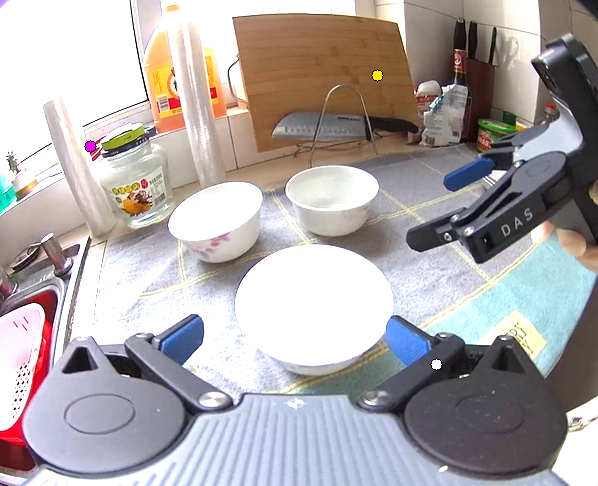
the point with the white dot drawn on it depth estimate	0.072 m
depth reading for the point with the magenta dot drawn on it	0.445 m
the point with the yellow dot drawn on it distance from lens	0.469 m
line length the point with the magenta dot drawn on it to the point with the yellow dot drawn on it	0.610 m
